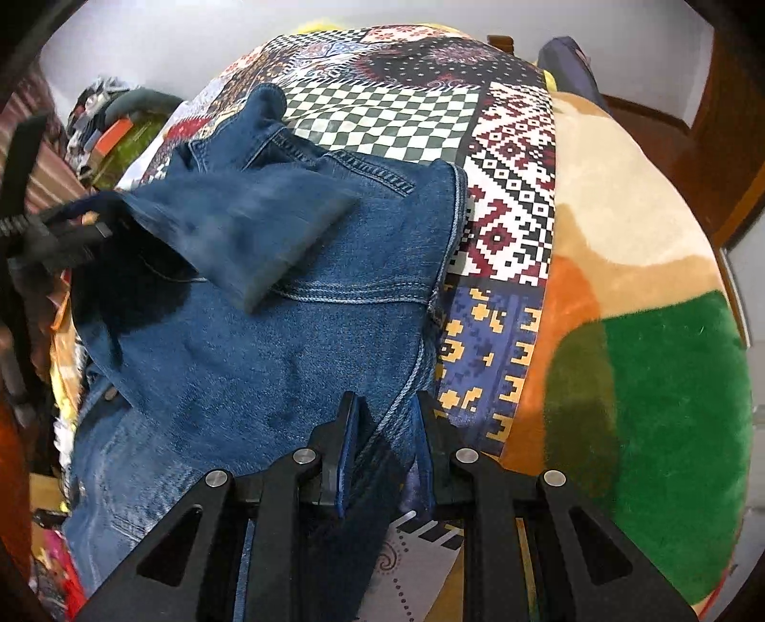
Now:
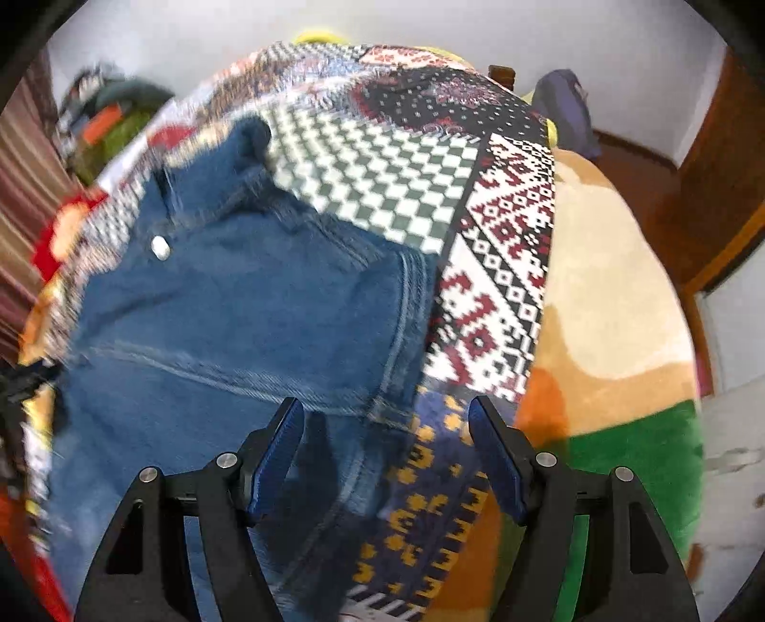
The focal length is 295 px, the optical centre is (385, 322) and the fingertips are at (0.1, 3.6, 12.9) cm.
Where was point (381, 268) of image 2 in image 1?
[402, 184]
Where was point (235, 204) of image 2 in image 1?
[260, 156]
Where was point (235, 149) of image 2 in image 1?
[255, 112]
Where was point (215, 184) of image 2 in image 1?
[240, 143]
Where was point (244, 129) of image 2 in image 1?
[261, 94]
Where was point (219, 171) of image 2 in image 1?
[242, 132]
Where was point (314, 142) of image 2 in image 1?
[327, 104]
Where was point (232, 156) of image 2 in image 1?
[253, 118]
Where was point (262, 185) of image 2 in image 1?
[284, 137]
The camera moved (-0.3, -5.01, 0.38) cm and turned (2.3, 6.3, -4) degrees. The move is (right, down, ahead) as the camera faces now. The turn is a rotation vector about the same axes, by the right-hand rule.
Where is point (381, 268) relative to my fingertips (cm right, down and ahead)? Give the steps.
In image 1: (402, 184)
Lens distortion: too large to triangulate
Depth by eye ≈ 17.6 cm
Right of the camera = (x − centre x) × depth ÷ focal length = (381 − 385) × 17.6 ÷ 295 = -0.2 cm
Down from the camera = (y − centre y) × depth ÷ focal length = (268 − 322) × 17.6 ÷ 295 = -3.2 cm
From the fingertips = (right, down, depth) − fingertips = (-0.2, -3.2, 17.6) − (0.1, 3.6, 12.9) = (-0.3, -6.8, 4.7) cm
Would the fingertips close on that exact spot? no
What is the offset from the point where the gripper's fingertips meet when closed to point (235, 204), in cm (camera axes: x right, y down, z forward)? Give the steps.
In image 1: (260, 156)
Lens distortion: too large to triangulate
Depth by eye ≈ 20.3 cm
Right of the camera ≈ -12.2 cm
Down from the camera ≈ -9.6 cm
From the fingertips = (right, down, depth) − fingertips = (-12.2, -9.6, 20.3) − (0.1, 3.6, 12.9) = (-12.3, -13.2, 7.4) cm
Would the fingertips close on that exact spot? no
